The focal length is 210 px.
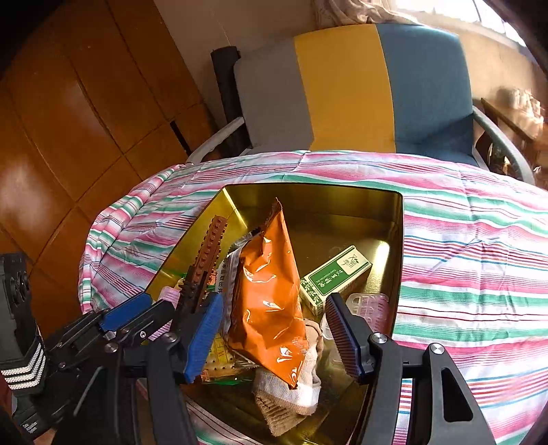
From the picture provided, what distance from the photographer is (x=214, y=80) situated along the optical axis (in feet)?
3.63

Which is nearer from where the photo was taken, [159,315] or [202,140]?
[159,315]

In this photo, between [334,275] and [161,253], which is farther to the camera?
[161,253]

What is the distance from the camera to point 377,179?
0.30m

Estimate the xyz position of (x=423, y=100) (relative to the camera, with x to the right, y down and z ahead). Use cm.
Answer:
(57.5, -53.8, 51.7)

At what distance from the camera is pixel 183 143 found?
1220mm

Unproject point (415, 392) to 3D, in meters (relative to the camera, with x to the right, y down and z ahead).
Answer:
(0.055, 0.059, 0.051)

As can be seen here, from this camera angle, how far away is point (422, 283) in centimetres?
18.4

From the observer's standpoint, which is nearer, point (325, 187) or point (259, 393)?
point (259, 393)

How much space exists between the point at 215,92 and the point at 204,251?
1.49 meters

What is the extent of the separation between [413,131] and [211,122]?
1.35 m

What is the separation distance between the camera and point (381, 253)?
225mm

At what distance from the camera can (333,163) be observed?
1.207ft

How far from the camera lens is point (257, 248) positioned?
137 millimetres

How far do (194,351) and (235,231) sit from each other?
27.5cm

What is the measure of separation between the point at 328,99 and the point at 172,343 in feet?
3.13

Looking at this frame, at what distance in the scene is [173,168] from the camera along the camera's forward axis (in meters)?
0.70
